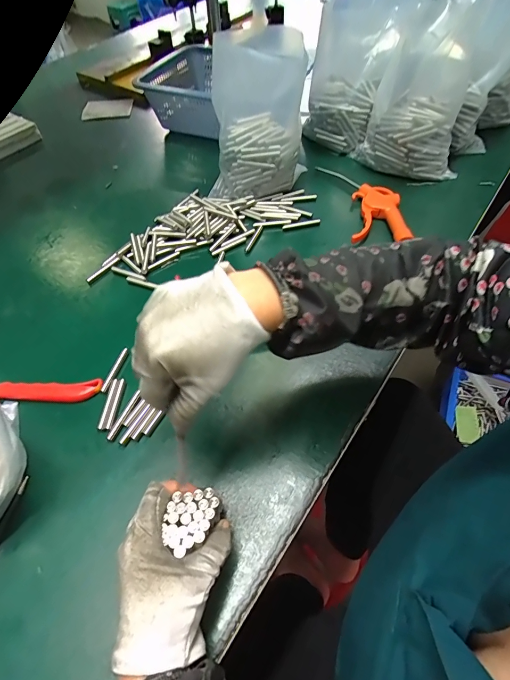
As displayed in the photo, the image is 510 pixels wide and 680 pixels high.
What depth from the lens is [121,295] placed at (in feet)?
1.66

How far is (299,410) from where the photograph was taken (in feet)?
1.29

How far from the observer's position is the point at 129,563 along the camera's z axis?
0.807 feet

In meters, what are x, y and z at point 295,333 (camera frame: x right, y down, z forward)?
(0.028, -0.004, 0.247)

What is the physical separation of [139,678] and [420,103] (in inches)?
30.38

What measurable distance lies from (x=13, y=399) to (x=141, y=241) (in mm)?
275

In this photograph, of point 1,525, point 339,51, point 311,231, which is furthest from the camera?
point 339,51

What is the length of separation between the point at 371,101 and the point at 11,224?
2.126 feet

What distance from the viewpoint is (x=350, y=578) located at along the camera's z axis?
70.2cm

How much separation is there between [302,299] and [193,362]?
82mm

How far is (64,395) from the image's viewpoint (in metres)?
0.40

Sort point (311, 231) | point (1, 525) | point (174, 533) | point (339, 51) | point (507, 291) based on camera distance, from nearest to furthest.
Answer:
point (507, 291)
point (174, 533)
point (1, 525)
point (311, 231)
point (339, 51)

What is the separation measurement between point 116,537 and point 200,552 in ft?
0.34

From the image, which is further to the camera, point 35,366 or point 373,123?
point 373,123

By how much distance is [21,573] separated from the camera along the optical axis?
306 millimetres

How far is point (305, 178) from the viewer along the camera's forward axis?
0.66 meters

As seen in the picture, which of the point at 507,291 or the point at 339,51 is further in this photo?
the point at 339,51

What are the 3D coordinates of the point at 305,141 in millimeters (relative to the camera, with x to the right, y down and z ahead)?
(104, -404, 735)

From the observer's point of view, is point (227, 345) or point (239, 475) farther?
point (239, 475)

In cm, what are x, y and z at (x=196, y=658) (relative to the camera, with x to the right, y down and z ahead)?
(-3.9, 21.1, 23.8)

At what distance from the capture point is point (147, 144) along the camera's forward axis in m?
0.78

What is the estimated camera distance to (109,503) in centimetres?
33.4

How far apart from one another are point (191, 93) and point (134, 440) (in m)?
0.62
